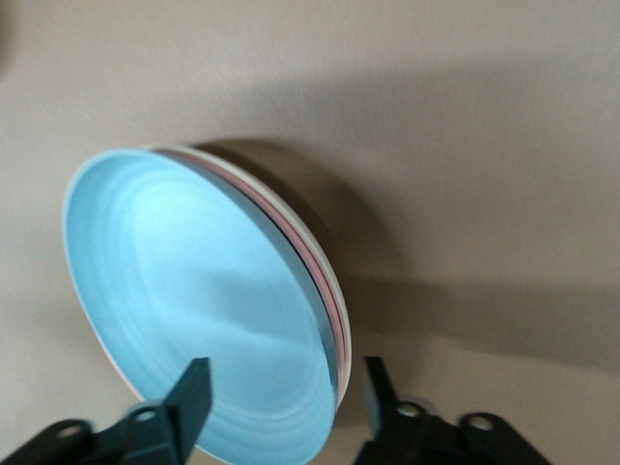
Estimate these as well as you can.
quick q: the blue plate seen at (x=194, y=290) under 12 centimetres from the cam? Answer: No.
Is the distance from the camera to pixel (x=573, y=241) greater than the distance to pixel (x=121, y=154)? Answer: No.
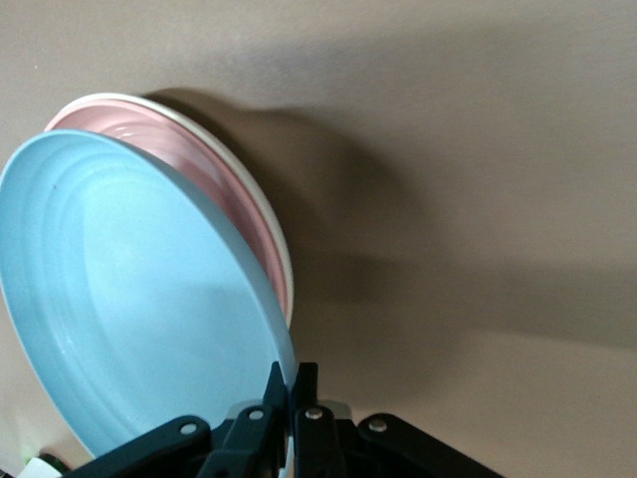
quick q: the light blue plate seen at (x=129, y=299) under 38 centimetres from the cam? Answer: Yes.
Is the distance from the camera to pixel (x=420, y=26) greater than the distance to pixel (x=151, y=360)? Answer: No.
